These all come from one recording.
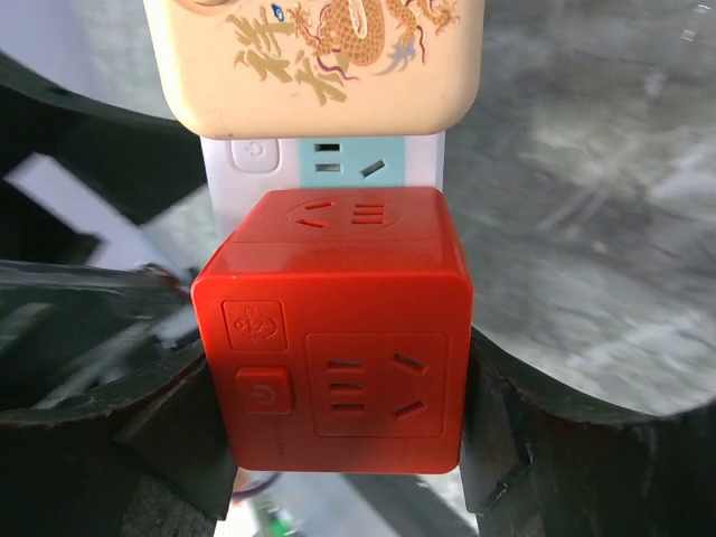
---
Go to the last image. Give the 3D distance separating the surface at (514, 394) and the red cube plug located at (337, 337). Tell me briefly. My estimate is 37 mm.
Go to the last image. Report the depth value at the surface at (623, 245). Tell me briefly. Depth: 152 mm.
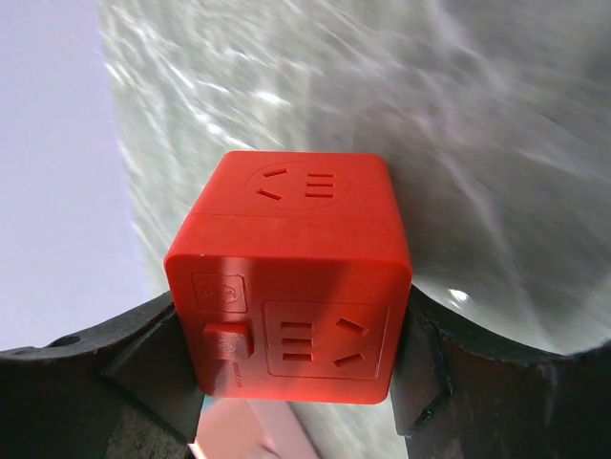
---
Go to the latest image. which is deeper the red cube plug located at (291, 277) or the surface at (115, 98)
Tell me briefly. The surface at (115, 98) is the more distant one.
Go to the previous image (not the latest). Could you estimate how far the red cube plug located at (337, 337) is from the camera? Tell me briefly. It's 94 mm away.
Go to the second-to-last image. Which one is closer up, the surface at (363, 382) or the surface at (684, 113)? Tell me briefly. Closer: the surface at (363, 382)
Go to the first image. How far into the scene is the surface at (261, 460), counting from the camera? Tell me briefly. About 113 mm from the camera.
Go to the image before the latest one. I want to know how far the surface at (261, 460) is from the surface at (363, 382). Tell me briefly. 39 mm
